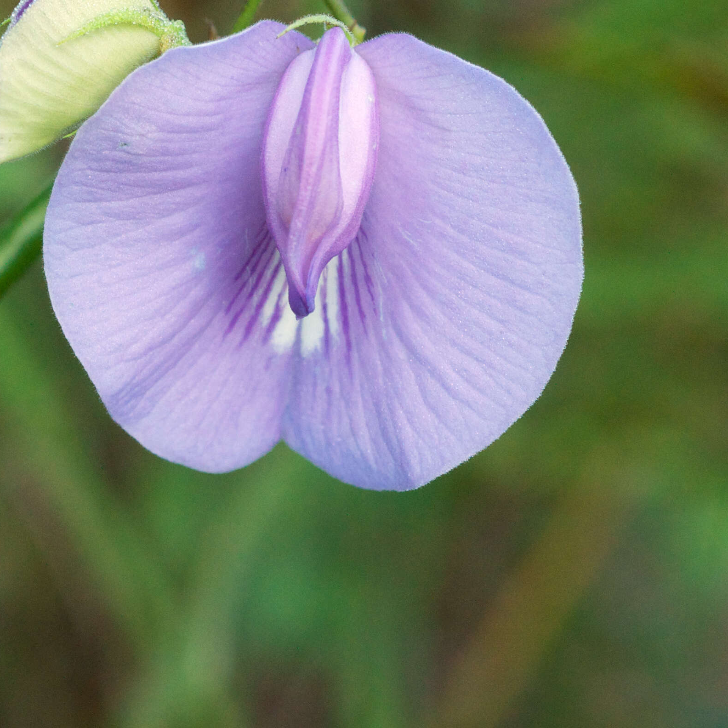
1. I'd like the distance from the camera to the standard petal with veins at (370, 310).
5.6 in
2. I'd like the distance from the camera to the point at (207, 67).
5.2 in
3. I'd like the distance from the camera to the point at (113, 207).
5.3 in
